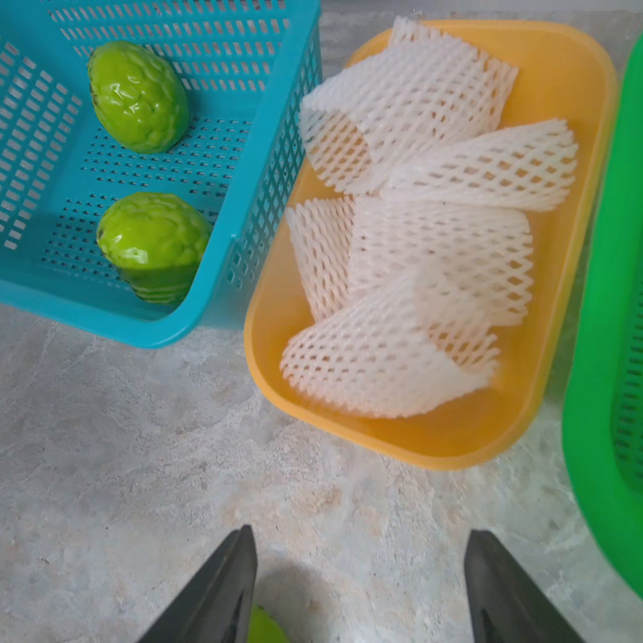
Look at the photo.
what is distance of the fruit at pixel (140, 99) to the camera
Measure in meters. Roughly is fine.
The fruit at pixel (140, 99) lies at roughly 0.30m from the camera.
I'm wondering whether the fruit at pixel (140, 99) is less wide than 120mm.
yes
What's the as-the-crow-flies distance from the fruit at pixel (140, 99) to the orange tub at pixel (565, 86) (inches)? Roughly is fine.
The fruit at pixel (140, 99) and the orange tub at pixel (565, 86) sit about 13in from each other.
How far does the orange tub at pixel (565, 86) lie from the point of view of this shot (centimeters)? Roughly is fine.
From the viewpoint of this photo, the orange tub at pixel (565, 86) is 21cm away.
